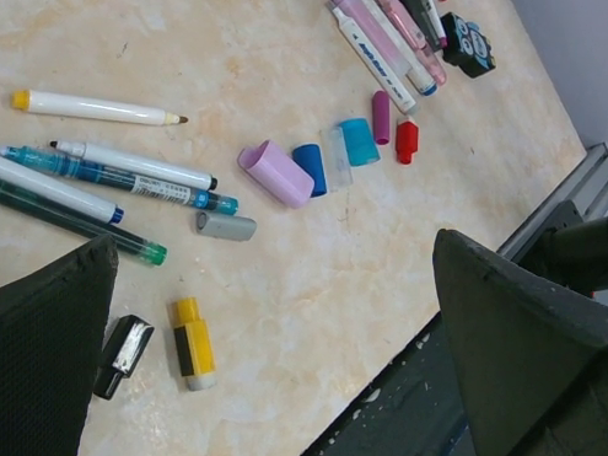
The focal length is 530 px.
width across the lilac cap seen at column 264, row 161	2 centimeters.
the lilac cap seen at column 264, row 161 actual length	5 centimeters.
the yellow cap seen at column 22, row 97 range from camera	23 centimeters.
